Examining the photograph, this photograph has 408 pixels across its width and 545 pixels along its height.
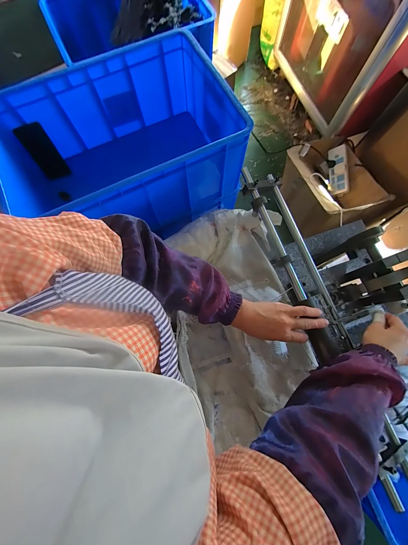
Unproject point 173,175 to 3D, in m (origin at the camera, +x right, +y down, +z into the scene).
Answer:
(-0.075, -0.241, 0.582)

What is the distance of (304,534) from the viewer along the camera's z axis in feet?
0.637

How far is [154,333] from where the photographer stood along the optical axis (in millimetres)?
233

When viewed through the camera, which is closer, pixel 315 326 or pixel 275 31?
pixel 315 326

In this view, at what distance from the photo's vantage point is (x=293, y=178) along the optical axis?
1136 mm

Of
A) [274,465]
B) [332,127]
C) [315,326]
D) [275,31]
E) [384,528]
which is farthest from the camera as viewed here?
[275,31]

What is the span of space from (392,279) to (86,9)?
5.377 ft

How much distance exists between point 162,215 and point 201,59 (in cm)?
43.6

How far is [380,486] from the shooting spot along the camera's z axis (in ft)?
2.019

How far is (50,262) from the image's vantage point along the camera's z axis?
19.6 cm

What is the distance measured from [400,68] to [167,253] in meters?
1.207

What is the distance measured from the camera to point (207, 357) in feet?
1.934

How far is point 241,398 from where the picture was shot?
52.9cm

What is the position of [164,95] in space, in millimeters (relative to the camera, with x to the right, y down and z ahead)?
(-136, -609, 806)

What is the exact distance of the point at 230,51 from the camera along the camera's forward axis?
1484 mm

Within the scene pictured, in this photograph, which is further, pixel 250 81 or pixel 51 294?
pixel 250 81

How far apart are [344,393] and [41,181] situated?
1060mm

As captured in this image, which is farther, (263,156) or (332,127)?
(263,156)

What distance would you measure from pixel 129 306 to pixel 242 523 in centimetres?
21.6

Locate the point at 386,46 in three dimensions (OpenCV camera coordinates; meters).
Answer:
(0.637, -0.787, 0.815)

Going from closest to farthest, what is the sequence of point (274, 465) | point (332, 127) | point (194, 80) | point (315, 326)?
point (274, 465) → point (315, 326) → point (194, 80) → point (332, 127)

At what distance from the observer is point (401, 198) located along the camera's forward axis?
1047 mm

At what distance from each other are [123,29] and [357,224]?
1.397 meters
